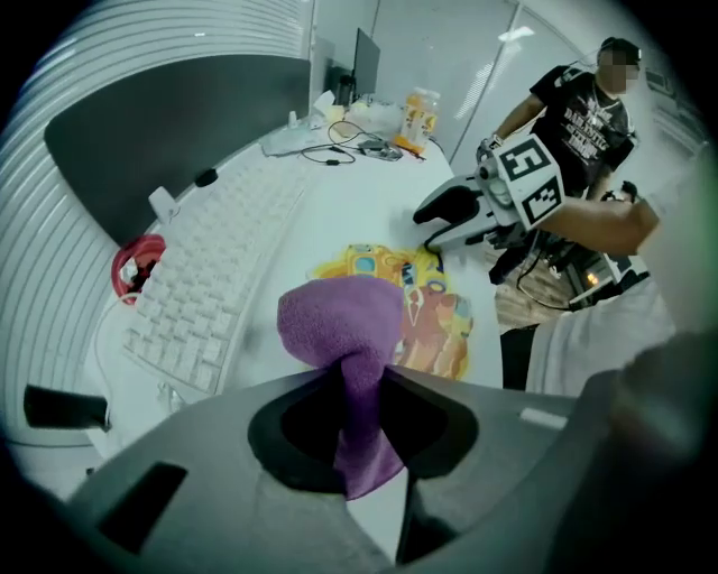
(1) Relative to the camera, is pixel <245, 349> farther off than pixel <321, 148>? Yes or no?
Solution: No.
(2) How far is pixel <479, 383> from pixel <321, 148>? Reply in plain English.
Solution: The actual distance between pixel <479, 383> and pixel <321, 148> is close to 22.5 inches.
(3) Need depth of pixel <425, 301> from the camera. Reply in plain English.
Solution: Pixel <425, 301> appears at a camera distance of 7.8 inches.
